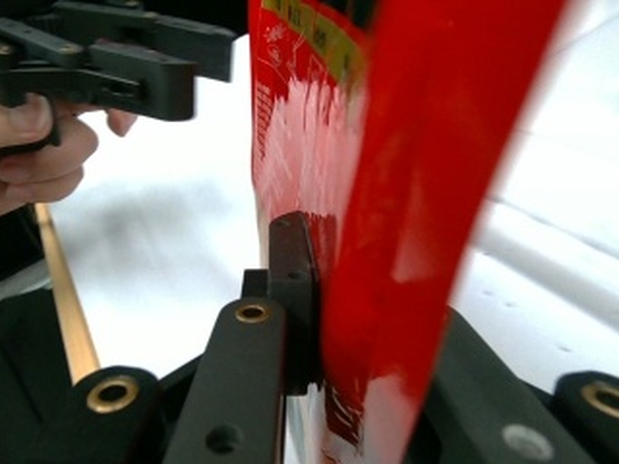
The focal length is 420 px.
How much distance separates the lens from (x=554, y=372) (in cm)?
16.1

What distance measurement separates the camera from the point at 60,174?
0.720ft

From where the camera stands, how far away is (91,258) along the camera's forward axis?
0.268 meters

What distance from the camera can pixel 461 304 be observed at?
0.189 m

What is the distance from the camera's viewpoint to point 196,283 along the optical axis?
232 millimetres

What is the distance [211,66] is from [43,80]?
77mm

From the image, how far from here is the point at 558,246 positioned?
20.0cm

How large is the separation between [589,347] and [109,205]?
30.1 cm

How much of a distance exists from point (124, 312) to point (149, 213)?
0.282ft

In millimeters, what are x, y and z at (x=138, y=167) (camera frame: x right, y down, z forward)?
(-143, -54, 341)

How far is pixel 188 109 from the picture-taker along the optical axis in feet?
0.525

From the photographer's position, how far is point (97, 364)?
208 mm

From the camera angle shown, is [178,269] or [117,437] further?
[178,269]

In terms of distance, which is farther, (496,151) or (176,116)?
(176,116)

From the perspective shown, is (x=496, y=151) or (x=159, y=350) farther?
(x=159, y=350)

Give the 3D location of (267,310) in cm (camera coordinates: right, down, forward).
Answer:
(-0.8, 1.4, 7.5)

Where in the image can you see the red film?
(393,223)

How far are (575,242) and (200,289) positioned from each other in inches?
7.28
